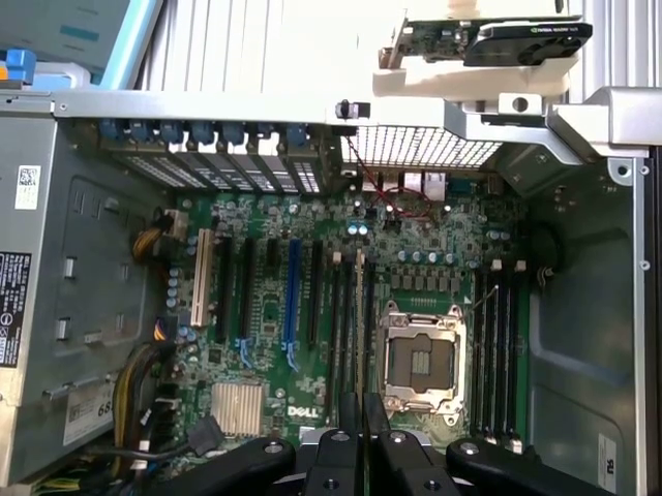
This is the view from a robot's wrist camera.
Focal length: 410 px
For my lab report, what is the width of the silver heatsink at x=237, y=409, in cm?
4.5cm
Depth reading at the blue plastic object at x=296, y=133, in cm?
25.5cm
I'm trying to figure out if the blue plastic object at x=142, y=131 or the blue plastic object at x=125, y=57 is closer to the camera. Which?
the blue plastic object at x=142, y=131
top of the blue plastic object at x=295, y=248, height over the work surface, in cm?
1.5cm
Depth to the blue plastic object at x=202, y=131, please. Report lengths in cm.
25.6cm
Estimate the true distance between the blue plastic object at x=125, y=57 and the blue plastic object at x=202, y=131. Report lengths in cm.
20.0cm
